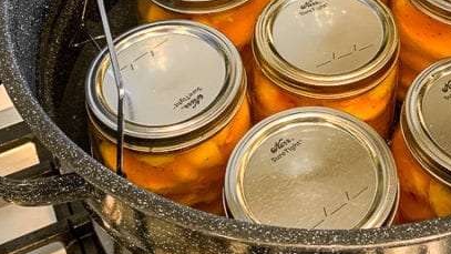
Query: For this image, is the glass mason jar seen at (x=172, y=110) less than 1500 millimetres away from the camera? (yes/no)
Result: Yes.
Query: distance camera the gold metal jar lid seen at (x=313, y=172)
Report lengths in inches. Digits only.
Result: 27.4
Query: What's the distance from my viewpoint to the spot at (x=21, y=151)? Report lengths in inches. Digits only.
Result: 35.3
